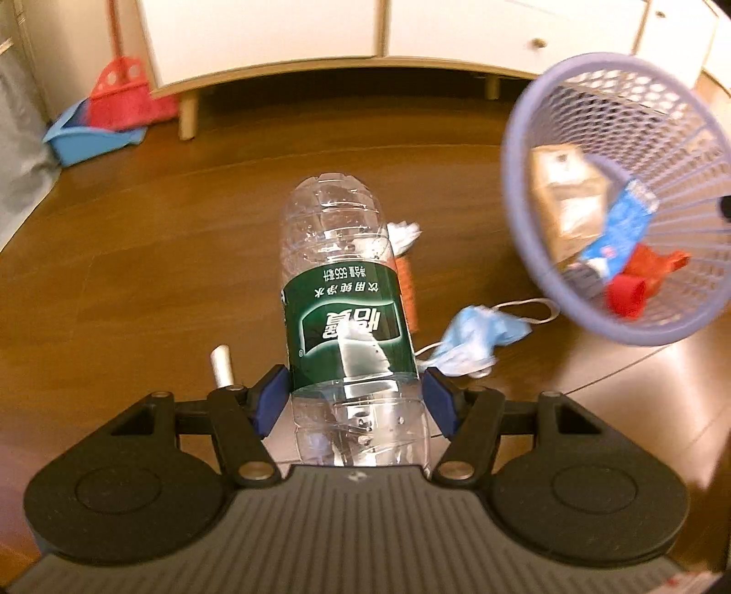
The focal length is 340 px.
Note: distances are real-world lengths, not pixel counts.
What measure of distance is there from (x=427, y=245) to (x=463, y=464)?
1.140ft

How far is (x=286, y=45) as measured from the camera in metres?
0.428

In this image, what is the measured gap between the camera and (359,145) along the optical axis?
51.8cm

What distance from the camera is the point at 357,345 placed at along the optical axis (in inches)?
5.23

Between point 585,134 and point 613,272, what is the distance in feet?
0.467

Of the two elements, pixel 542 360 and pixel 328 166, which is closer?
pixel 542 360

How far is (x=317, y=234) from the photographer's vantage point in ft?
0.526

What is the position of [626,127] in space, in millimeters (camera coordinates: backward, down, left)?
(-227, -159, -265)

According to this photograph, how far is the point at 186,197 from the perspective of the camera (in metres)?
0.444

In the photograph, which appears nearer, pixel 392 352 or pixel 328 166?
pixel 392 352

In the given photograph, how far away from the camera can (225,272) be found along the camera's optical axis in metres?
0.365

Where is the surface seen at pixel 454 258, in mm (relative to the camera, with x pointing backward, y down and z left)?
(-381, -35, -114)

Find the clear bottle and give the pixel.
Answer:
(341, 283)

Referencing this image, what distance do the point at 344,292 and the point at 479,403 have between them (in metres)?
0.074

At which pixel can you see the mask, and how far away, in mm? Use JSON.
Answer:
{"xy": [475, 334], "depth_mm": 290}

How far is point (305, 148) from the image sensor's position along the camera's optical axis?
511 mm

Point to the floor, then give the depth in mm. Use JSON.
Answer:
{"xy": [137, 256], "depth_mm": 378}

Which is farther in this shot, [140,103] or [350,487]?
[140,103]

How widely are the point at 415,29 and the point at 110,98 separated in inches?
25.90

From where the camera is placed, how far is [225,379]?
11.33 inches
